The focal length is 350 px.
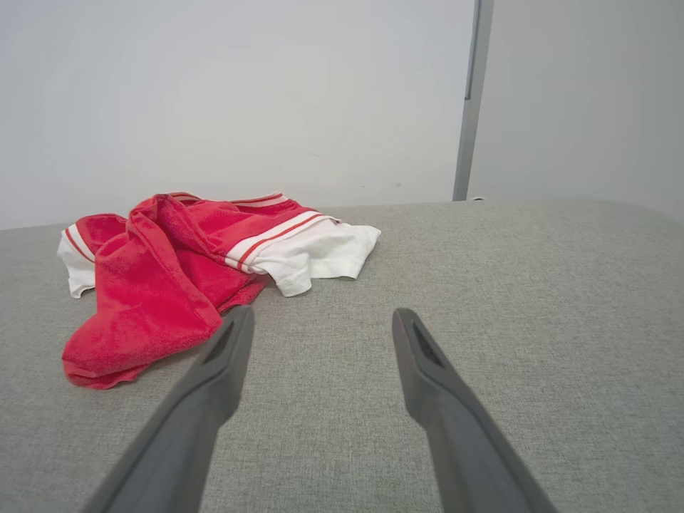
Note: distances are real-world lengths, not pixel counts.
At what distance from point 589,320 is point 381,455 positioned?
18.4cm

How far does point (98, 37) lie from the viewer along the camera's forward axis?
543 millimetres

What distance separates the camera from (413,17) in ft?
1.797

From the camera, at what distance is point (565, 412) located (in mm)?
204

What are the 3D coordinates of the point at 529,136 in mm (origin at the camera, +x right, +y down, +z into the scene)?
(331, -212, 639)

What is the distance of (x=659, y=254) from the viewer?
33.8 centimetres

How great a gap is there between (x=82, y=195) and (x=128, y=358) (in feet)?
2.073

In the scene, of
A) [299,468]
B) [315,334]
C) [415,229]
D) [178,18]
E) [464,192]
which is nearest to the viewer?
[299,468]

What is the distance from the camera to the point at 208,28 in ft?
1.792

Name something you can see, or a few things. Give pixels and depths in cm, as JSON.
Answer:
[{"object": "garment", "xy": [176, 271], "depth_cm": 23.7}]

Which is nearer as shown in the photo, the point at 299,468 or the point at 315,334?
the point at 299,468

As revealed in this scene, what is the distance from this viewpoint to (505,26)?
0.553 m

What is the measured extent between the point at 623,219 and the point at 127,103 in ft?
2.469

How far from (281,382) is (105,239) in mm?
221

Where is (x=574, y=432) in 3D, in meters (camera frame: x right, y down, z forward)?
(0.124, 0.094, 0.193)

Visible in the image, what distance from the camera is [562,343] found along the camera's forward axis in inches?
9.67

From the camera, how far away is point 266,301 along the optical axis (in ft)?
0.953

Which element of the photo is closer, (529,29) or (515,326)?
(515,326)
